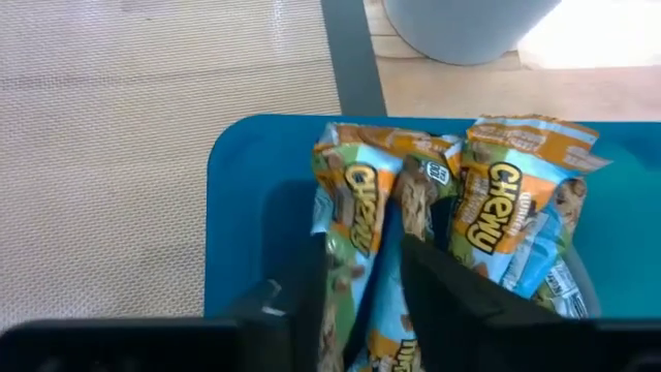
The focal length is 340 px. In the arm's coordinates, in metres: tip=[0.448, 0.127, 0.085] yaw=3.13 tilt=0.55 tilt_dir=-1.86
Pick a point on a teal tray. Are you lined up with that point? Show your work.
Teal tray: at (238, 165)
Spot straight below the gripper: (356, 248)
Offset right in the image ≈ -0.041 m
Offset up in the image ≈ 0.027 m
Image right, in the arm's axes = (cos(yaw), sin(yaw)) = (cos(3.13), sin(3.13)) = (-1.000, 0.012)
Image up, in the arm's axes = (-sin(yaw), cos(yaw)) = (-0.012, -1.000)
Move = offset right · image right + offset up · image up = -0.041 · (-1.000, 0.012) + 0.027 · (-0.012, -1.000) = (0.041, -0.027) m
Goal = tip + move = (0.448, 0.127) + (0.041, -0.027) = (0.489, 0.100) m
Length of the move = √(0.041² + (-0.027)²) = 0.049 m
Lined up (within 0.02 m)? 0.049 ≥ 0.02, so no
